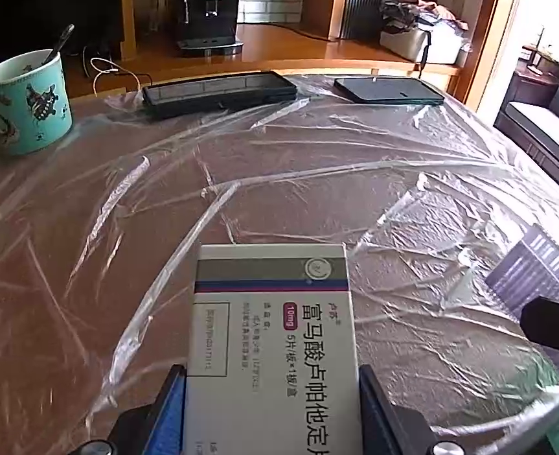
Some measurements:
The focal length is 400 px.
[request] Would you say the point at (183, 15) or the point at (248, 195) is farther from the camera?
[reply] the point at (183, 15)
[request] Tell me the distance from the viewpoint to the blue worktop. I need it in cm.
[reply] I don't see any blue worktop in this image.
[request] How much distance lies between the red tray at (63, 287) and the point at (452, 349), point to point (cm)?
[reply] This image doesn't seem to have a red tray in it.
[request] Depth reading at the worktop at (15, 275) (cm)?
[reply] around 21.8cm
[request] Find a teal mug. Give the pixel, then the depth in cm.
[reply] (28, 103), 29.1cm
